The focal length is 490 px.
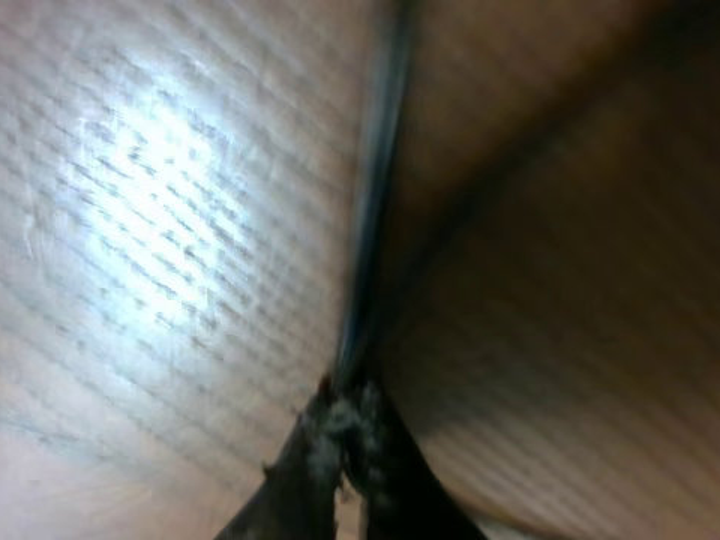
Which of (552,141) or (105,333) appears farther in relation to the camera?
(105,333)

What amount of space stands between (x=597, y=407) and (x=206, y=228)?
0.257 feet

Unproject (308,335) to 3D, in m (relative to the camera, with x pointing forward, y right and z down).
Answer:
(0.089, -0.010, 0.012)

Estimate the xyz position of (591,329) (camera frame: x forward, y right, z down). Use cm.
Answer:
(8.5, 4.0, 1.0)

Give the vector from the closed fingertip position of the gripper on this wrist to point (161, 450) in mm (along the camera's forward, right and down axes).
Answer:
(11, -40, 6)

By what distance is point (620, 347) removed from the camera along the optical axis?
0.284 ft

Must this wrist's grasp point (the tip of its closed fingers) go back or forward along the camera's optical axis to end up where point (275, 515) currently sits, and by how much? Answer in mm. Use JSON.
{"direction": "back", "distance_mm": 35}

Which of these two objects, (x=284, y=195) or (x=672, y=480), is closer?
(x=284, y=195)

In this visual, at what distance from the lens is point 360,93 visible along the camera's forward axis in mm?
69

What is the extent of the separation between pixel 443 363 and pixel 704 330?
44 mm

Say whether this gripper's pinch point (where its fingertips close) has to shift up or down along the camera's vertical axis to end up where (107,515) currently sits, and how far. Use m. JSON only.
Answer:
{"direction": "down", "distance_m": 0.027}

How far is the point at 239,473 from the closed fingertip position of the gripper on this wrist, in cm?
2.8

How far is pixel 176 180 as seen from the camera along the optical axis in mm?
76

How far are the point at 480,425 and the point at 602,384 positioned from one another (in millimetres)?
23

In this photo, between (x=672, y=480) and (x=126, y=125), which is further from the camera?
(x=672, y=480)

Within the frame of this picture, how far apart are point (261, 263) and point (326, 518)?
0.04 metres

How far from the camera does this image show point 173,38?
0.07 metres

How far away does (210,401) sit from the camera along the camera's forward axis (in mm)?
98

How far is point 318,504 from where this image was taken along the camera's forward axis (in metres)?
0.06

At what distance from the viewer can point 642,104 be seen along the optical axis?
2.69 inches

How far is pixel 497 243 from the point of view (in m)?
0.08

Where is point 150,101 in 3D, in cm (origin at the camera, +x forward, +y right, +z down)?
(7.1, -3.1, -2.5)

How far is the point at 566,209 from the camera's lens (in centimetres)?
7.6

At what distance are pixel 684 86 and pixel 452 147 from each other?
3.2 centimetres

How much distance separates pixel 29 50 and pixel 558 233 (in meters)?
0.08
